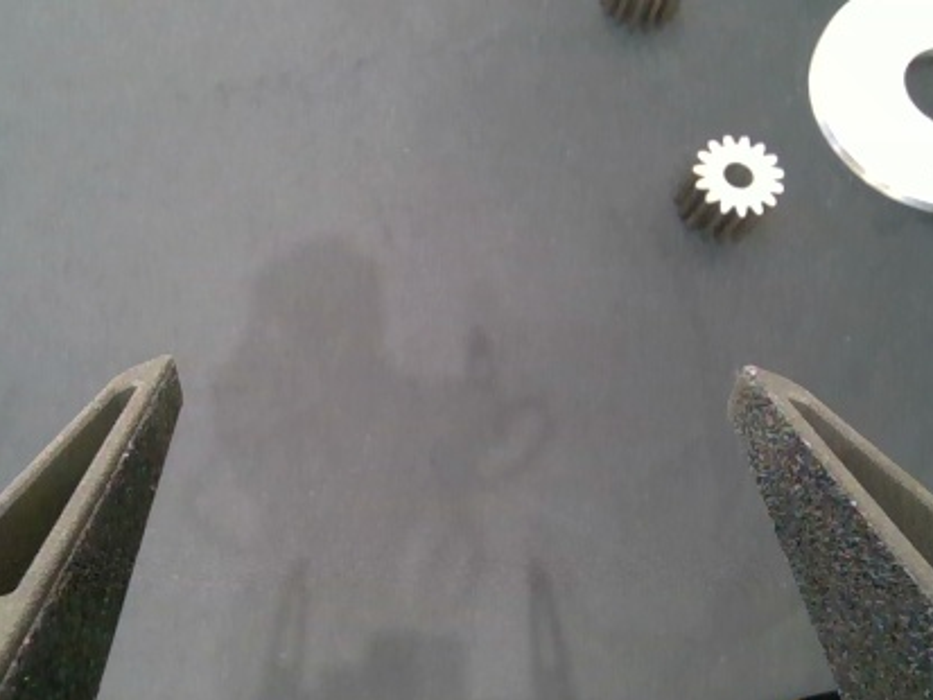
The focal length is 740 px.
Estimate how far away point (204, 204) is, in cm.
36.5
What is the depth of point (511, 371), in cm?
34.5
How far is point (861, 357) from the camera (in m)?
0.347
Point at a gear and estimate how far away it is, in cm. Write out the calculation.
Pixel: (728, 193)
Endpoints: (709, 234), (754, 145)
Apparent size = √((754 - 709)² + (234 - 145)²) = 100 px
Physical size ≈ 4.5 cm
Depth = focal length × physical size / apparent size = 740 × 4.5 / 100 = 33.3 cm
